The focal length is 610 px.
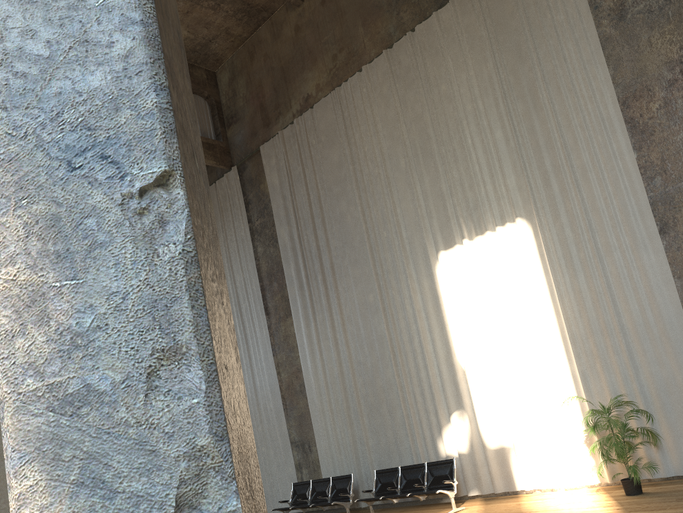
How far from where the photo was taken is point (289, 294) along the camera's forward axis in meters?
14.0

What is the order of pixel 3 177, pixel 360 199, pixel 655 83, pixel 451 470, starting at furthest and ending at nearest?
1. pixel 360 199
2. pixel 451 470
3. pixel 655 83
4. pixel 3 177

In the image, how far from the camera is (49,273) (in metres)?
0.92

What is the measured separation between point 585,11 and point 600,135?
76.1 inches

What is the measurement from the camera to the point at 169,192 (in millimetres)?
979

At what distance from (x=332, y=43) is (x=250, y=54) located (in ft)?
9.51

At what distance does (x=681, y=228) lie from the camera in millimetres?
8647

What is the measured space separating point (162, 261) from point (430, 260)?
10.5 meters

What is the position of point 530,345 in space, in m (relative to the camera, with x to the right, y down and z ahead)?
(3.07, 1.44, 9.80)

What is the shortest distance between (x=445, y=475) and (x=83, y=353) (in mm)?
9775

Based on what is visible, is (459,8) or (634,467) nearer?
(634,467)

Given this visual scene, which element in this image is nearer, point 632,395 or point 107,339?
point 107,339

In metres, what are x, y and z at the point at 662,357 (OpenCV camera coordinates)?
(4.53, 1.41, 8.47)

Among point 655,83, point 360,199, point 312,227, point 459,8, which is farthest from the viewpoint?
point 312,227

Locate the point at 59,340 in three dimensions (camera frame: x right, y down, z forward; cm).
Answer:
(-42, 12, 89)

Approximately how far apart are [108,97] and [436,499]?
973cm

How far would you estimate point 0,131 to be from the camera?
3.24 feet

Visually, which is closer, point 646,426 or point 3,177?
point 3,177

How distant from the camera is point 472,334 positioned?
34.8ft

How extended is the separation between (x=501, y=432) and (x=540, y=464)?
2.66ft

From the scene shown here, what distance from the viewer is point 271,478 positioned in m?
13.9

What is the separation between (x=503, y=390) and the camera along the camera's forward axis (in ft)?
32.8

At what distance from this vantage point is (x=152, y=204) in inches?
38.1
